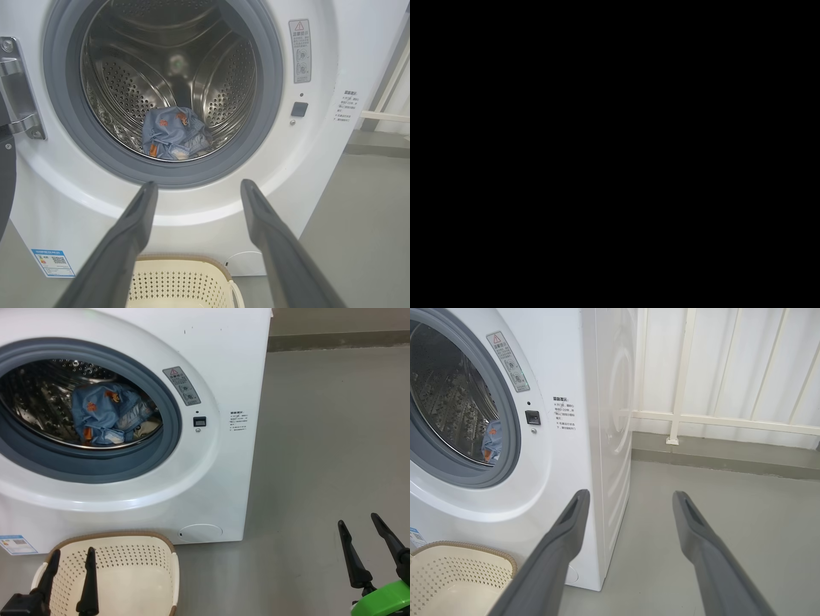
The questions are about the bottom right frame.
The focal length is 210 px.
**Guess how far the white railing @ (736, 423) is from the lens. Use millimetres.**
986 mm

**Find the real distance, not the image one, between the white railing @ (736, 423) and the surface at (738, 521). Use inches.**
19.6 in

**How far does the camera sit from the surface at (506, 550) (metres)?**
0.508 m

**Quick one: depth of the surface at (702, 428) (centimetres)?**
116.0 cm

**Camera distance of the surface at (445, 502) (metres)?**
0.492 m

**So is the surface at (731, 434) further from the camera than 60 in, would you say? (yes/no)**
no

